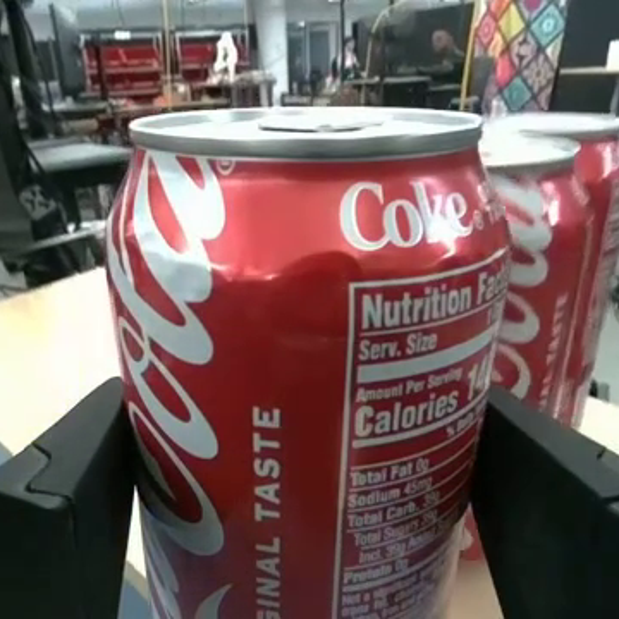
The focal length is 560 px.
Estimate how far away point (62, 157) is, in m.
1.184
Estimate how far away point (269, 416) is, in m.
0.069
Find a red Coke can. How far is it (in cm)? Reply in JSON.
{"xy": [294, 327], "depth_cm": 6.4}
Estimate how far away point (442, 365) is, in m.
0.070
